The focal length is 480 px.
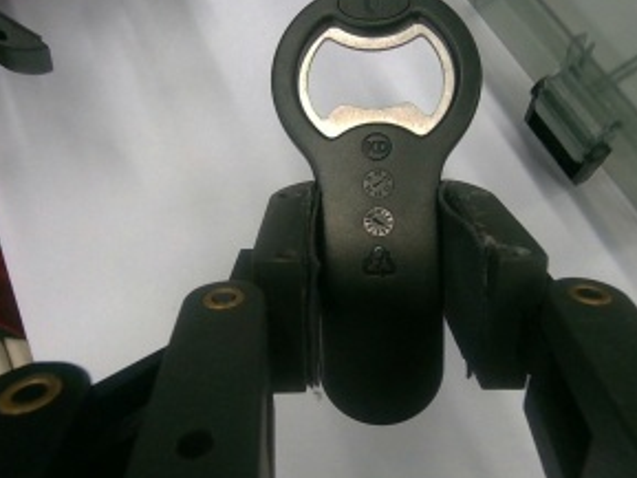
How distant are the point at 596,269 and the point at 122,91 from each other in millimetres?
199

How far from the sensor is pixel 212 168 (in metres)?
0.19

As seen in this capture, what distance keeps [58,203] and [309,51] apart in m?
0.17

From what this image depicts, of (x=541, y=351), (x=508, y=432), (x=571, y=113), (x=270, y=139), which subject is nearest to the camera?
(x=541, y=351)

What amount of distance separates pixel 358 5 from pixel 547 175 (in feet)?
0.30

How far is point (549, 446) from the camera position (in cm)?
6.7

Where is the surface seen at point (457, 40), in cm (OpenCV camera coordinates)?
(2.7, -3.8, 9.0)

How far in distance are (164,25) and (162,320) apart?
12.7cm

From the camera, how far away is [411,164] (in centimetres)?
9.0

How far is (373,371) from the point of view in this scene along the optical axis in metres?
0.09

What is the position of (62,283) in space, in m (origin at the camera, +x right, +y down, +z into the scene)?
(-0.107, 0.018, 0.206)

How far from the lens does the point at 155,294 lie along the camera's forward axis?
7.48 inches

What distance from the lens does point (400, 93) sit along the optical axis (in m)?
0.17

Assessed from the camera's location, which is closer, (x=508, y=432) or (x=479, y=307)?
(x=479, y=307)

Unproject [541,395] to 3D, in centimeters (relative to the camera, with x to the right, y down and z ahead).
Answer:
(3.4, 2.4, 7.1)

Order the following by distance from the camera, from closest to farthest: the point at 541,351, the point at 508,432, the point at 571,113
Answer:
the point at 541,351 < the point at 571,113 < the point at 508,432

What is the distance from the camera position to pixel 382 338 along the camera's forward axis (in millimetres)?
92

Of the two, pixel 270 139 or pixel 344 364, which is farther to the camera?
pixel 270 139

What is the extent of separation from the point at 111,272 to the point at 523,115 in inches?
6.57

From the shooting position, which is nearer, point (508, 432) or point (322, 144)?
point (322, 144)

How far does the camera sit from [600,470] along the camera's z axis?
0.05m

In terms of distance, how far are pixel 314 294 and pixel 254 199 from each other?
0.10 m

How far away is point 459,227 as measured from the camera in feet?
0.27
